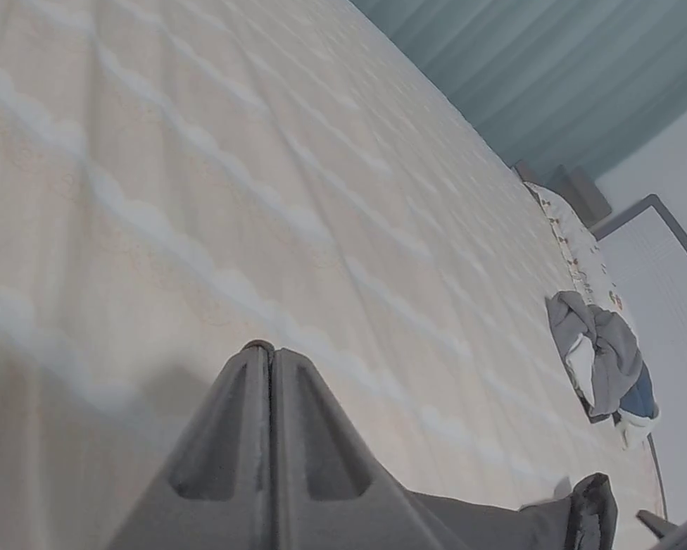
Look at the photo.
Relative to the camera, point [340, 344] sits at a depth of 22.5 cm.
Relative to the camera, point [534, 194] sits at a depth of 142.1 cm.
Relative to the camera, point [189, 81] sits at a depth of 21.4 cm.
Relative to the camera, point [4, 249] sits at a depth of 10.1 cm.
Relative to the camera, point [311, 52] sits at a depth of 41.0 cm.
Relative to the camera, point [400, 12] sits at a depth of 115.7 cm.
